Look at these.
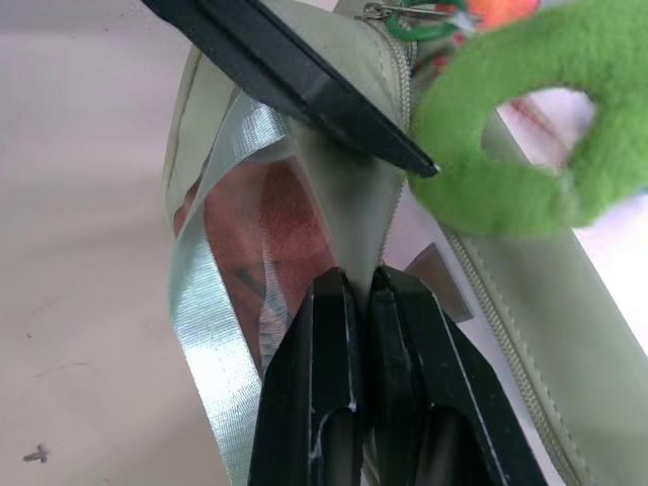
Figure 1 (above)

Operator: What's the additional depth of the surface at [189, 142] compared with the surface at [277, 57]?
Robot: 8.2 cm
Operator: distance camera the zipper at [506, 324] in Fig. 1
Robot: 9.2 cm
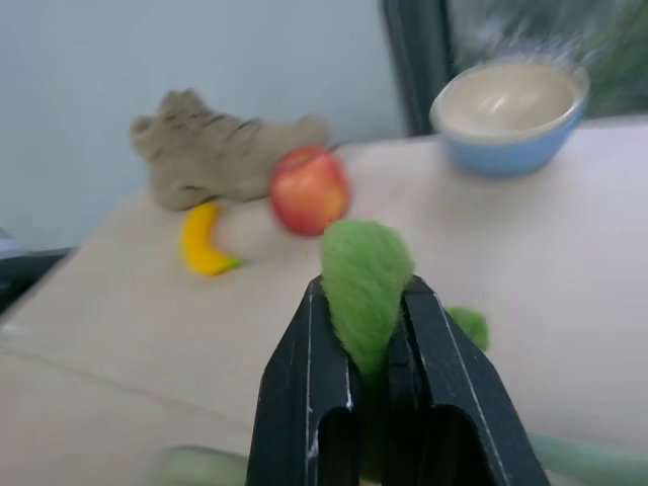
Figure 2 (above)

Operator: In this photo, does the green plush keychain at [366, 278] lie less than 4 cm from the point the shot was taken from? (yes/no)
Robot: no
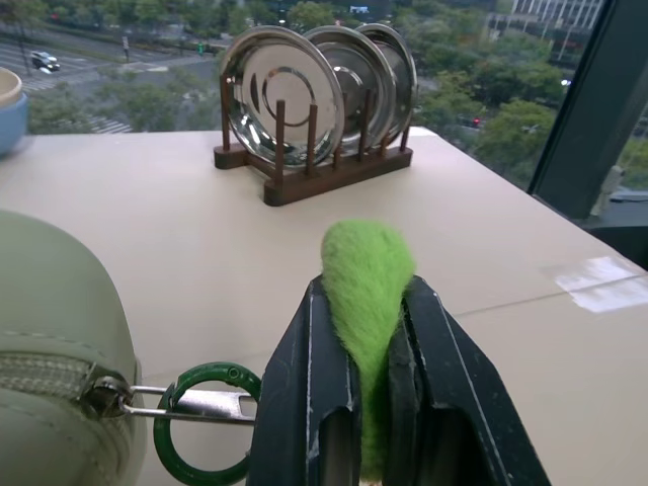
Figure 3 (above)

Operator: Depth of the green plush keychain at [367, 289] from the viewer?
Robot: 6.9 cm
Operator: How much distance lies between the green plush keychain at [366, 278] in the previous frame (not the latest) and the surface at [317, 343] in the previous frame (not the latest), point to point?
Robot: 1.5 cm
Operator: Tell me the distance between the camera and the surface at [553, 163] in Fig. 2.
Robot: 35.7 cm
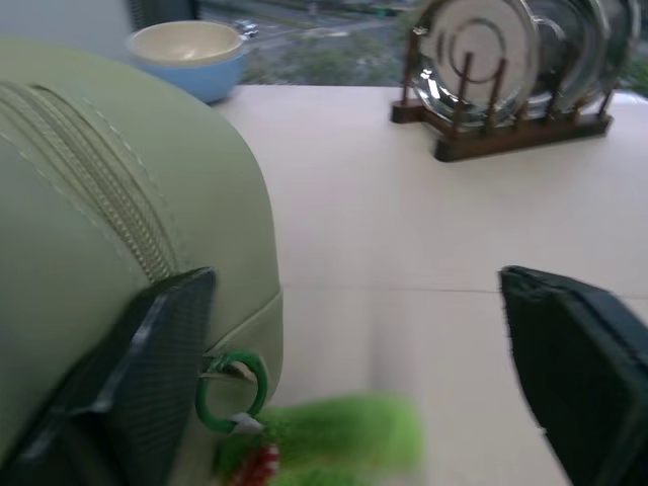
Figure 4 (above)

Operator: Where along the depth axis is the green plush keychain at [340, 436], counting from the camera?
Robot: 16.0 cm
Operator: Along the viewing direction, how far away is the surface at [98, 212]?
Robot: 7.9 cm
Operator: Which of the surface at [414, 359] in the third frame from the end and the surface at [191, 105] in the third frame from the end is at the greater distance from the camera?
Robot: the surface at [191, 105] in the third frame from the end
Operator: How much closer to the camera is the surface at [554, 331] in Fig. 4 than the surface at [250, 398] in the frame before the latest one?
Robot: 2.4 cm
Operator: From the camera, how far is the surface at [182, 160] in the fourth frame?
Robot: 10.6 cm
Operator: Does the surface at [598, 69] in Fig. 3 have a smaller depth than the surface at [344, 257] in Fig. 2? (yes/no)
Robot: no
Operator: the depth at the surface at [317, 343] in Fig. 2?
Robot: 6.2 cm
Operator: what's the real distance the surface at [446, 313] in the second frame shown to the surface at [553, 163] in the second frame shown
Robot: 35.7 cm
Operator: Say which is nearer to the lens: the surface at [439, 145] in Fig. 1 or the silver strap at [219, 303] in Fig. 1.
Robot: the surface at [439, 145] in Fig. 1
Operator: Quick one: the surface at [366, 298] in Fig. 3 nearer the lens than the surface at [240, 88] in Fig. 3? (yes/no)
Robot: yes
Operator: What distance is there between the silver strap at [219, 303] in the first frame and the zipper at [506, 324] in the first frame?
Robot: 8.1 cm
